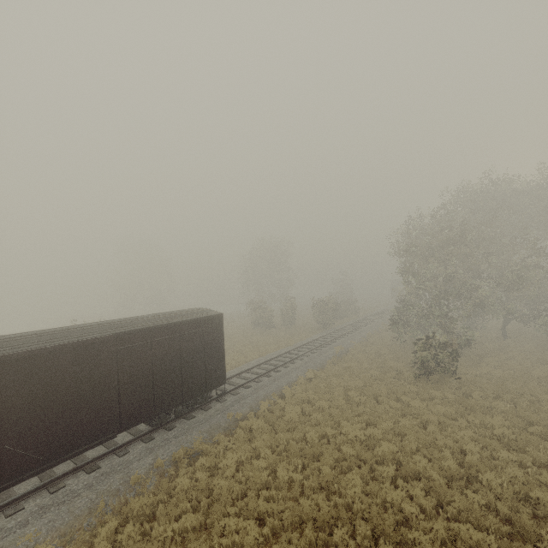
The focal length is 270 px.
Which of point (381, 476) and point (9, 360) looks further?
point (381, 476)

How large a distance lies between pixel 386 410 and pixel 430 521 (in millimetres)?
6101

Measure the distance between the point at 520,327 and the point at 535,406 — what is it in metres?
21.0

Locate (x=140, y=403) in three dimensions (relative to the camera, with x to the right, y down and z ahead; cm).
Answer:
(-517, 503, 1063)

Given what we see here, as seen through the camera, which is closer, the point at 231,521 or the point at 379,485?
the point at 231,521

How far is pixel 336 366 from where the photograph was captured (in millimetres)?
20438

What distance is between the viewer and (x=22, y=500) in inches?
332

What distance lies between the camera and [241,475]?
9.58 m

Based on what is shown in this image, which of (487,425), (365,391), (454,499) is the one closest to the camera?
(454,499)

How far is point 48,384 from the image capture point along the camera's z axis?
8359 mm

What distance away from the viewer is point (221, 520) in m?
8.09

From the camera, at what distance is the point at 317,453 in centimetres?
1073

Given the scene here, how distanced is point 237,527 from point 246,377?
10.4 meters

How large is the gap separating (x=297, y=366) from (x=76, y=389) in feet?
46.5

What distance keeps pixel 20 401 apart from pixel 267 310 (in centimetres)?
2933

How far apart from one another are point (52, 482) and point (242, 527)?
6615mm

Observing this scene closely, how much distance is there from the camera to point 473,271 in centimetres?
2355

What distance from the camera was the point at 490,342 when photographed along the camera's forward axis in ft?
77.0

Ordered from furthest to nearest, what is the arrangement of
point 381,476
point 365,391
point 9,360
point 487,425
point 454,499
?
point 365,391
point 487,425
point 381,476
point 454,499
point 9,360

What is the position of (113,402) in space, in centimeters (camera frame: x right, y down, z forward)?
(-577, 463, 984)
